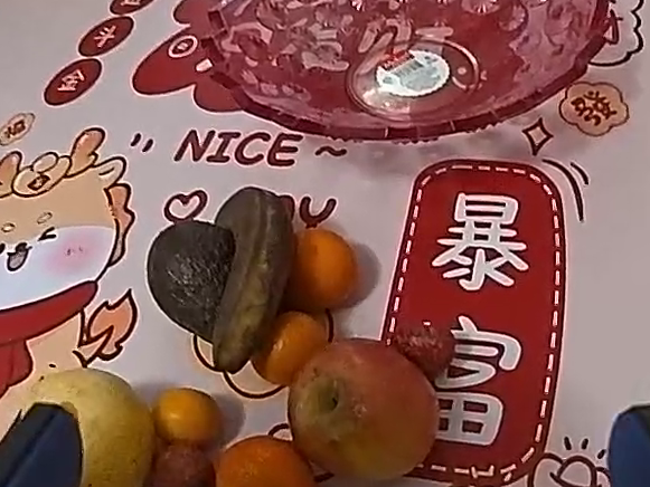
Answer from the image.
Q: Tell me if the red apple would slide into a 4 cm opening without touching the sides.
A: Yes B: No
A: B: No
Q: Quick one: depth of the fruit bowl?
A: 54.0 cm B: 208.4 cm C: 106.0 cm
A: A: 54.0 cm
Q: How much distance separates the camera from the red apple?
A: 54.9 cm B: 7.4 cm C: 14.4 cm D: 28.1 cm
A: D: 28.1 cm
